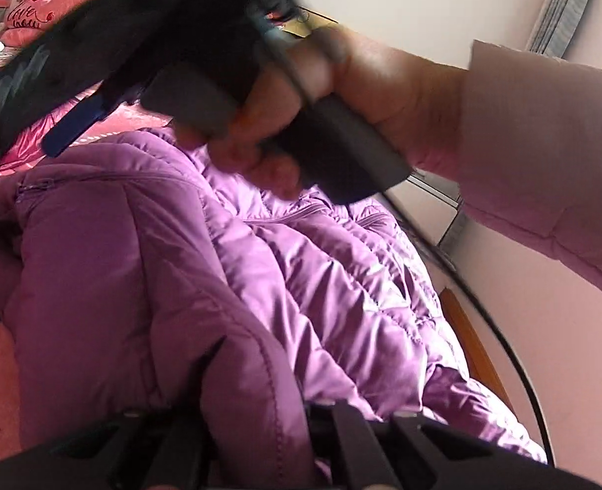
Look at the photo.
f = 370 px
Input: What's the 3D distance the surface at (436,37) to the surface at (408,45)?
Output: 6.6 in
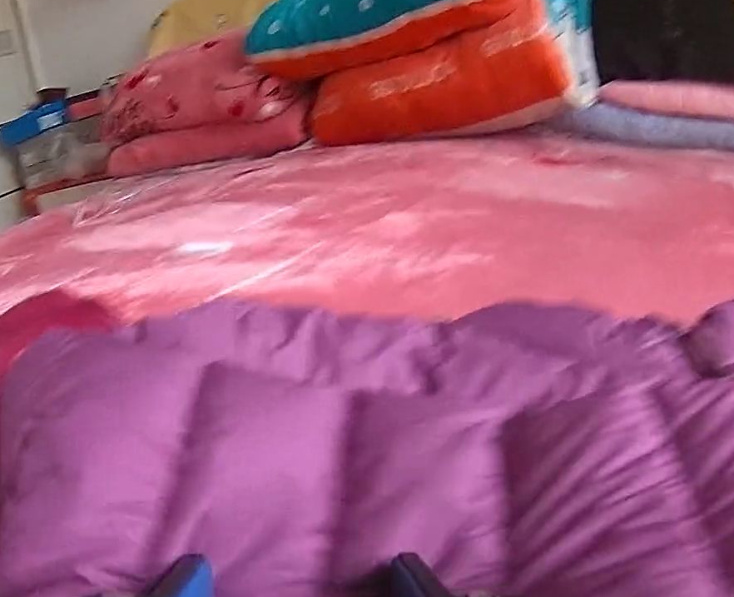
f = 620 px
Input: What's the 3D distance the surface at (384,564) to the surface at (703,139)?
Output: 45.1 in
